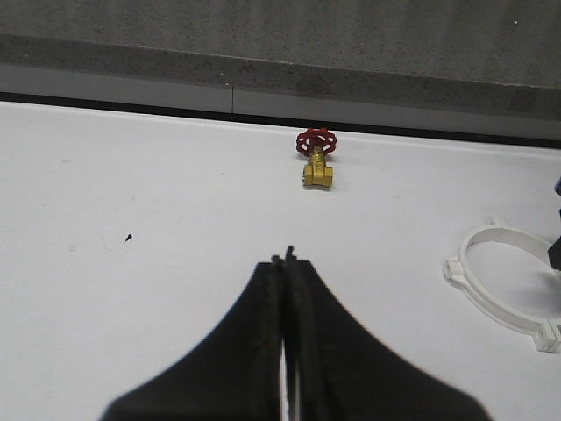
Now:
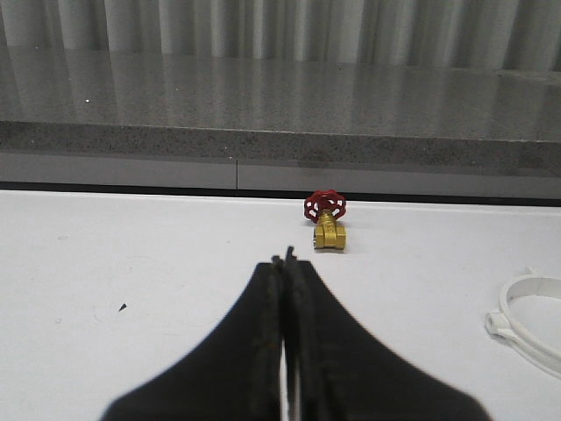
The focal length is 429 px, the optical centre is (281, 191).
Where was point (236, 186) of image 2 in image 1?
[231, 110]
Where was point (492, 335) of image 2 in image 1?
[447, 279]
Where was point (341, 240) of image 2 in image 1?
[328, 180]
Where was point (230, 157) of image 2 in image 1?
[227, 83]
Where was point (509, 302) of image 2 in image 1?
[469, 248]
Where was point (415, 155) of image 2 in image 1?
[409, 93]
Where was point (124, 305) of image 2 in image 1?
[130, 236]
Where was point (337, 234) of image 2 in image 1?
[325, 174]
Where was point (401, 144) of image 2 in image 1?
[398, 81]
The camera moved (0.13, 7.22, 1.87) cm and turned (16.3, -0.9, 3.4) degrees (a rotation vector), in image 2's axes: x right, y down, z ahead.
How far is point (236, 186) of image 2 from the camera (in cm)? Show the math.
Match in image 1: (231, 110)
Lens distortion: small
With the camera's turn undone = (231, 110) rotated by (-16.3, 0.9, -3.4) degrees = (237, 236)
Disparity in y = 236 - 186 = 50 px
Pixels from centre = 236 - 191 = 45 px
Depth = (focal length * move down - pixels from centre * move ahead) / disparity = (429 * 7.22 - 45 * 1.87) / 50 = (3097.38 - 84.15) / 50 = 3013.23 / 50 = 60.3 cm
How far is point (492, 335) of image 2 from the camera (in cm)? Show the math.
Match in image 1: (447, 279)
Lens distortion: small
With the camera's turn undone = (447, 279) rotated by (-16.3, 0.9, -3.4) degrees = (482, 407)
Disparity in y = 407 - 335 = 72 px
Pixels from centre = 407 - 191 = 216 px
Depth = (focal length * move down - pixels from centre * move ahead) / disparity = (429 * 7.22 - 216 * 1.87) / 72 = (3097.38 - 403.92) / 72 = 2693.46 / 72 = 37.4 cm
